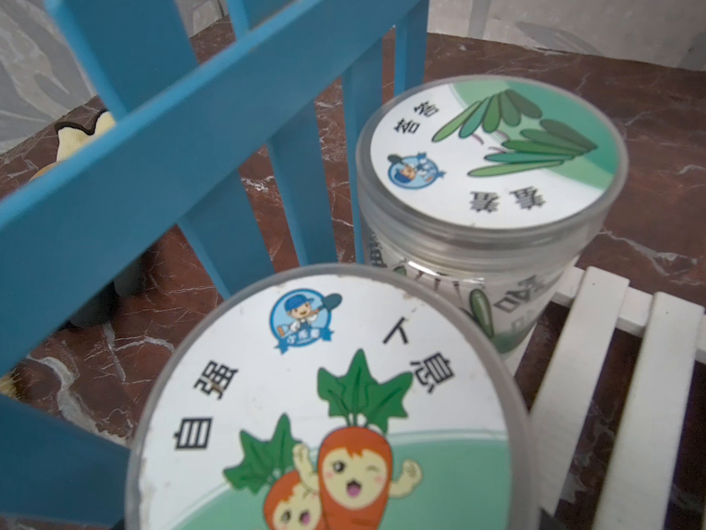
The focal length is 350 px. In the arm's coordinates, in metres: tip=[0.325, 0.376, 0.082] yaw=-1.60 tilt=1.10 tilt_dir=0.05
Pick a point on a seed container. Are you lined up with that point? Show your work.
Seed container: at (322, 440)
Going straight down, the gripper lands at: (338, 506)
Offset right in the image ≈ 0.003 m
Offset up in the image ≈ 0.006 m
Image right, in the arm's axes = (cos(yaw), sin(yaw)) = (cos(-1.60), sin(-1.60)) = (-0.029, -1.000)
Image up, in the arm's axes = (-sin(yaw), cos(yaw)) = (1.000, -0.029)
Move = offset right · image right + offset up · image up = 0.003 · (-0.029, -1.000) + 0.006 · (1.000, -0.029) = (0.006, -0.003) m
Goal = tip + move = (0.325, 0.376) + (0.006, -0.003) = (0.331, 0.373) m
Distance to move = √(0.006² + (-0.003)²) = 0.007 m
Lined up (within 0.02 m)? 0.007 < 0.02, so yes
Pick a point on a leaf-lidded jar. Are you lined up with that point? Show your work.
Leaf-lidded jar: at (491, 151)
Going straight down, the gripper lands at: (338, 506)
Offset right in the image ≈ 0.055 m
Offset up in the image ≈ 0.091 m
Image right, in the arm's axes = (cos(yaw), sin(yaw)) = (cos(-1.60), sin(-1.60)) = (-0.029, -1.000)
Image up, in the arm's axes = (-sin(yaw), cos(yaw)) = (1.000, -0.029)
Move = offset right · image right + offset up · image up = 0.055 · (-0.029, -1.000) + 0.091 · (1.000, -0.029) = (0.089, -0.058) m
Goal = tip + move = (0.325, 0.376) + (0.089, -0.058) = (0.414, 0.318) m
Distance to move = √(0.089² + (-0.058)²) = 0.106 m
Lined up (within 0.02 m)? 0.106 ≥ 0.02, so no
